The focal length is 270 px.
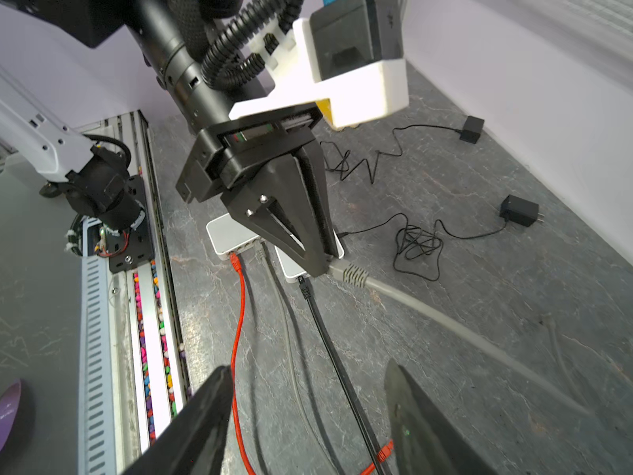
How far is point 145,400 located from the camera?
36.5cm

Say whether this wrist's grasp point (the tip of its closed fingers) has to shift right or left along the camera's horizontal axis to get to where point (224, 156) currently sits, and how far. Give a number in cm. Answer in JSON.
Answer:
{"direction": "left", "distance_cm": 4.4}

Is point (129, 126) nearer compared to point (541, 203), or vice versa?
point (541, 203)

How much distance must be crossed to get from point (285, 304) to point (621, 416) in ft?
1.50

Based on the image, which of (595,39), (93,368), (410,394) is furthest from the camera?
(595,39)

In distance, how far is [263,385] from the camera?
37.0 cm

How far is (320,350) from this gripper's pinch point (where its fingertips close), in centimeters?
31.4

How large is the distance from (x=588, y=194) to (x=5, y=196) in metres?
1.12

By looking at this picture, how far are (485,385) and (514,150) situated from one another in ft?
1.50

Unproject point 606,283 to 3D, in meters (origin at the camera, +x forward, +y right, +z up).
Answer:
(0.440, 0.460, -0.067)

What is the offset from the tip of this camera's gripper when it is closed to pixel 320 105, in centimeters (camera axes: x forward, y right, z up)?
(3.1, 0.6, 10.7)

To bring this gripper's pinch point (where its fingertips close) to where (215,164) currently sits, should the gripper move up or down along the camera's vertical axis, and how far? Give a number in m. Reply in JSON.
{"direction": "up", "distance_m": 0.084}

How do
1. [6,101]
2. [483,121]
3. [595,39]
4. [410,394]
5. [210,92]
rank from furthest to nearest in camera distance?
[483,121], [595,39], [6,101], [210,92], [410,394]

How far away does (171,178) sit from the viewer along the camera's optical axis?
544 mm

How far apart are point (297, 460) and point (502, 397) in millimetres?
276

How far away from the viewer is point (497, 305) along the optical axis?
422 millimetres

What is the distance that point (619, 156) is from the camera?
444mm

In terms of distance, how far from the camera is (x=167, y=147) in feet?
1.92

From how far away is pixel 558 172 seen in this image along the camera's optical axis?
20.67 inches

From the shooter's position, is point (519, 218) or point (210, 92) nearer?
point (210, 92)

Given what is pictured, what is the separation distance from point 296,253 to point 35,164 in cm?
38.5

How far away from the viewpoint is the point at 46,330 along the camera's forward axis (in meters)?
0.40

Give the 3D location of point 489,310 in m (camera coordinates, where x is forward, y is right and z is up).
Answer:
(0.419, 0.262, -0.104)

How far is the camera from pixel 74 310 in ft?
1.36

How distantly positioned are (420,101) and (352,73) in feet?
2.12

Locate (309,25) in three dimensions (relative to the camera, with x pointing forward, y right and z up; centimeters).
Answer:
(11.0, -0.3, 8.4)

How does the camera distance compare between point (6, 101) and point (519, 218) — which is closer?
point (6, 101)
